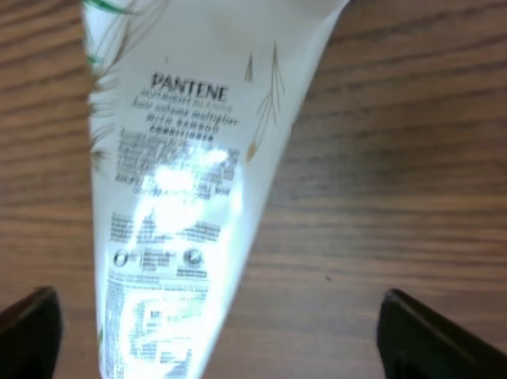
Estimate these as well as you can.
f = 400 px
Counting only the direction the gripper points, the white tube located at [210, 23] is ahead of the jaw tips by 0.05 metres.
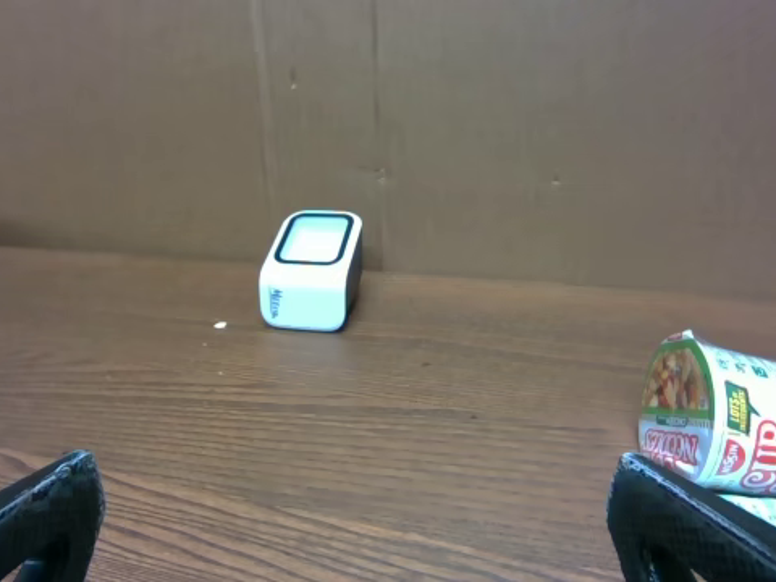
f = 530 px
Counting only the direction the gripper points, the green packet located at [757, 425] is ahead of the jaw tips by 0.15 metres.
